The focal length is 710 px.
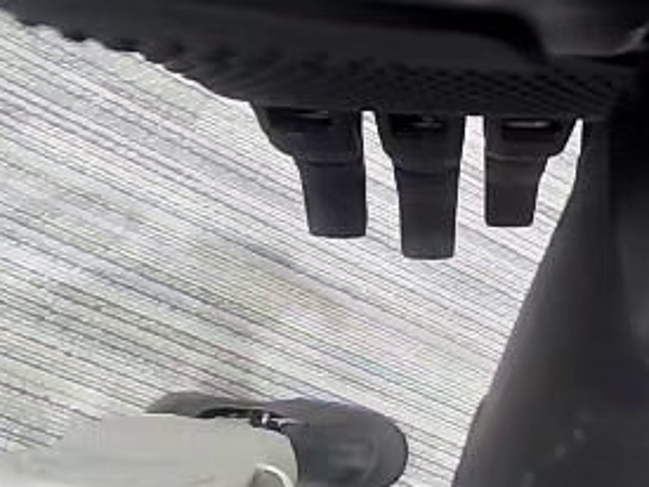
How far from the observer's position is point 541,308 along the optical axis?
0.265ft

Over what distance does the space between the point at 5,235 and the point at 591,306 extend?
580mm

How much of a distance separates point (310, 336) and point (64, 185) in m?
0.213

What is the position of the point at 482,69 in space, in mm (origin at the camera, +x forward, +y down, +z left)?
(70, -17, -15)

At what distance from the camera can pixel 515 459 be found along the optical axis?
0.084 m

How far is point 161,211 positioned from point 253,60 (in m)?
0.544

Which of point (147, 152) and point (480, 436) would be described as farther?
point (147, 152)

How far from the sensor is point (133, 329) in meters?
0.599

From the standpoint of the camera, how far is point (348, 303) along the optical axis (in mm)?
614

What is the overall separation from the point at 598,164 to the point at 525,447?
0.115 feet

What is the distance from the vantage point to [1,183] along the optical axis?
0.597 metres

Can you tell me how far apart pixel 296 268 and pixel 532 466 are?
532mm

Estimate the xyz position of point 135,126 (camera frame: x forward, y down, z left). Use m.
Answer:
(0.607, -0.090, 0.139)

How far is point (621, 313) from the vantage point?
0.219ft

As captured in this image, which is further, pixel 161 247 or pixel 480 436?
pixel 161 247

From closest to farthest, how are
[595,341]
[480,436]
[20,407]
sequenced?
[595,341] → [480,436] → [20,407]

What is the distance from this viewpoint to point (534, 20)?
0.060m

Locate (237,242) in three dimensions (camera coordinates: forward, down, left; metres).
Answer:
(0.608, -0.001, 0.066)

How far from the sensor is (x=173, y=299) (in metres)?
0.602

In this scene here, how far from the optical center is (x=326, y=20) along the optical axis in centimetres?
6.3

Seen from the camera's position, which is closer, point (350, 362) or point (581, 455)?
point (581, 455)

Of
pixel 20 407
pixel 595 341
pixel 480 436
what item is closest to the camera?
pixel 595 341

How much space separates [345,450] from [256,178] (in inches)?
8.99
